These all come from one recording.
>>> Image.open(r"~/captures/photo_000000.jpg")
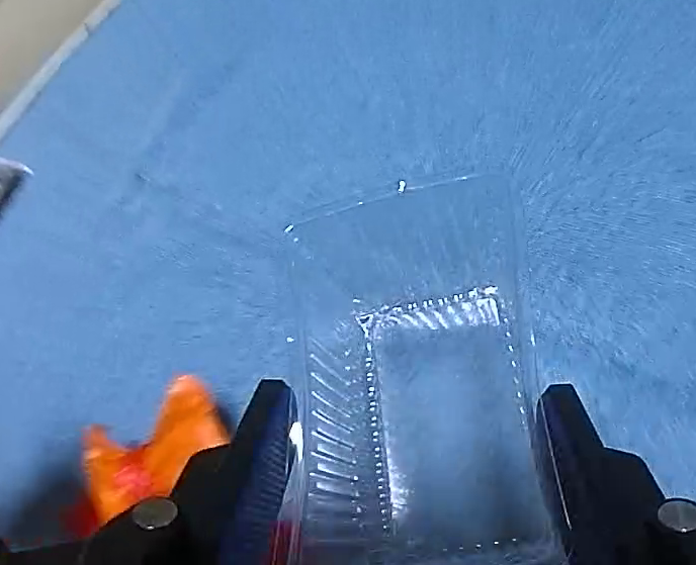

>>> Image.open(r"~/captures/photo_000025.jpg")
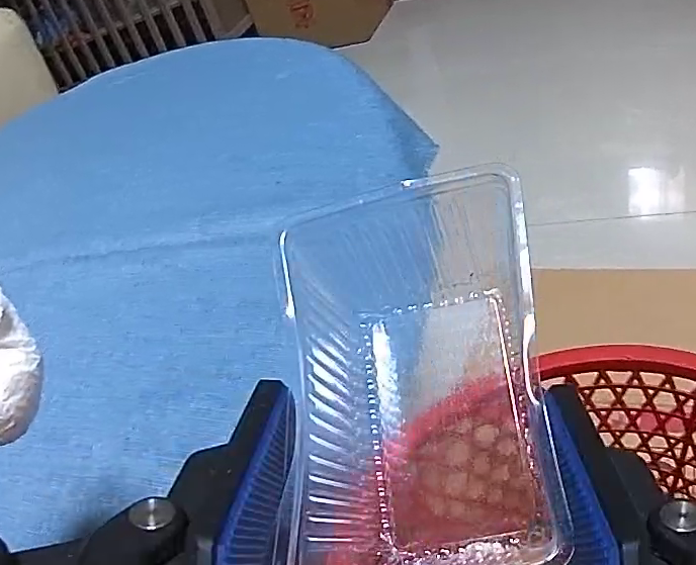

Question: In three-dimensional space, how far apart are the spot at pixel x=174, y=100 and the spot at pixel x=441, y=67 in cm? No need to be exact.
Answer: 143

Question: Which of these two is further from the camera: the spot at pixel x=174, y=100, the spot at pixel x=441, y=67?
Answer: spot at pixel x=441, y=67

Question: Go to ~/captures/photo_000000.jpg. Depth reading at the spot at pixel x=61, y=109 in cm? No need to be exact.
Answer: 44

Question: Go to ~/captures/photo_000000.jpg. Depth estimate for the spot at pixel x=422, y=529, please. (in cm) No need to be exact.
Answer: 15

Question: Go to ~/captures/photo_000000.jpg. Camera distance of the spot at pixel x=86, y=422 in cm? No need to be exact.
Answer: 25

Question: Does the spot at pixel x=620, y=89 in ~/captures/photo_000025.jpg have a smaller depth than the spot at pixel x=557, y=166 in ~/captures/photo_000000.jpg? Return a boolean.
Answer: False

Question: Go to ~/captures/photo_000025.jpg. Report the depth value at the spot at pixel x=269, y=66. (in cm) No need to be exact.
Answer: 61

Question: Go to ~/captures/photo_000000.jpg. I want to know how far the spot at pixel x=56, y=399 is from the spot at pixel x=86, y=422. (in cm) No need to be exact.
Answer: 3

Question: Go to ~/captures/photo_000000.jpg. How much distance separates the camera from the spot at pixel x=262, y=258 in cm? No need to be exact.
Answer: 25

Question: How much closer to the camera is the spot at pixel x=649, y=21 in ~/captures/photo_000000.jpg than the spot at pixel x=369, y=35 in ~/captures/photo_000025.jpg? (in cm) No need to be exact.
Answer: 203

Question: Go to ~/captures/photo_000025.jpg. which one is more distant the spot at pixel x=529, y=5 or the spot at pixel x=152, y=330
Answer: spot at pixel x=529, y=5

